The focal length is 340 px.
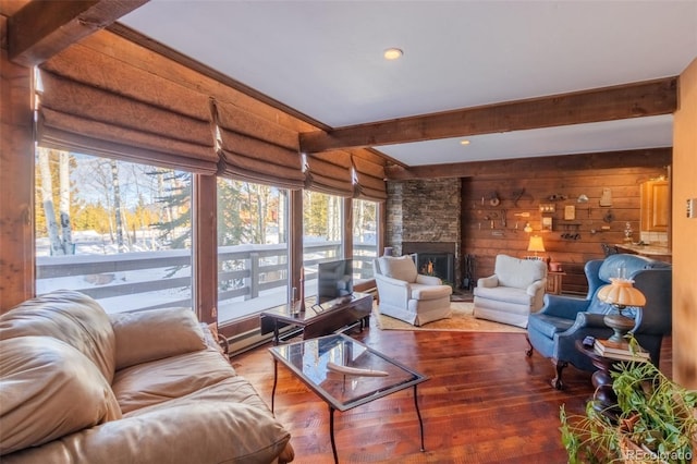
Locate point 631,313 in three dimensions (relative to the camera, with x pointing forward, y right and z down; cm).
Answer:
(269, 227, 65)

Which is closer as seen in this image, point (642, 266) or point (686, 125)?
point (686, 125)

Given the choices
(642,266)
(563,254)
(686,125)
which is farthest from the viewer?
(563,254)

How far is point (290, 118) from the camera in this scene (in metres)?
3.87

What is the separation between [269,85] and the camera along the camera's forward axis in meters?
2.84

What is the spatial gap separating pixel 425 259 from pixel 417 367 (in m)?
3.55

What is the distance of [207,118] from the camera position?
2861mm

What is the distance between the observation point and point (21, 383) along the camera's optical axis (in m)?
0.85

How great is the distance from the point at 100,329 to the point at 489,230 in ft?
21.4

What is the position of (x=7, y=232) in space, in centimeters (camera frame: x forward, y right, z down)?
(183, -186, 0)

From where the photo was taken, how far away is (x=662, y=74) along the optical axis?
2.49 meters

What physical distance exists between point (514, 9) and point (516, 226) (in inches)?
215

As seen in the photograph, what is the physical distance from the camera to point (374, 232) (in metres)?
6.59

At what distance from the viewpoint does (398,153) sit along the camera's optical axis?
5320 millimetres

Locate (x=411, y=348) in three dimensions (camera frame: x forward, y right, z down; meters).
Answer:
(3.65, 0.68, 1.26)

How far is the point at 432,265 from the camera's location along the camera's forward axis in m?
6.54

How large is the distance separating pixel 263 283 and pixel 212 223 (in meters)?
1.07

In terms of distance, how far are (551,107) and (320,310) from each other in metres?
2.81

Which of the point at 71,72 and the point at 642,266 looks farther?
the point at 642,266

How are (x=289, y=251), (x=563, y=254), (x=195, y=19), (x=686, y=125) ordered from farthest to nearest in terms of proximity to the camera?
(x=563, y=254) → (x=289, y=251) → (x=686, y=125) → (x=195, y=19)

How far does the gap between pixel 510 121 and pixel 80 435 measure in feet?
11.3

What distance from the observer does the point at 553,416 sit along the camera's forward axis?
234 centimetres

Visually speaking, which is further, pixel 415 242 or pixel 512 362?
pixel 415 242
